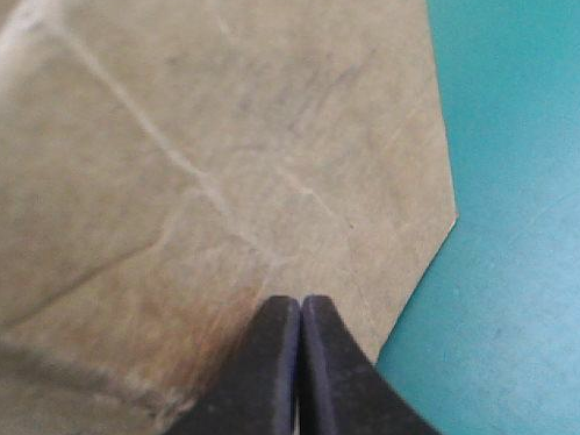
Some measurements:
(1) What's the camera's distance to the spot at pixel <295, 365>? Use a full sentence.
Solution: The spot at pixel <295, 365> sits 10 centimetres from the camera.
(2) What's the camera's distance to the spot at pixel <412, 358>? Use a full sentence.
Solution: The spot at pixel <412, 358> sits 22 centimetres from the camera.
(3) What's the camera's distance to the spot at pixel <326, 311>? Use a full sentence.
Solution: The spot at pixel <326, 311> sits 11 centimetres from the camera.
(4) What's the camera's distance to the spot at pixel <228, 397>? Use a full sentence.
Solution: The spot at pixel <228, 397> sits 8 centimetres from the camera.
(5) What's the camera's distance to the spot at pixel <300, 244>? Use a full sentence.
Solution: The spot at pixel <300, 244> sits 13 centimetres from the camera.
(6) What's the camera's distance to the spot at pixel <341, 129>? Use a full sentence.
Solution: The spot at pixel <341, 129> sits 12 centimetres from the camera.
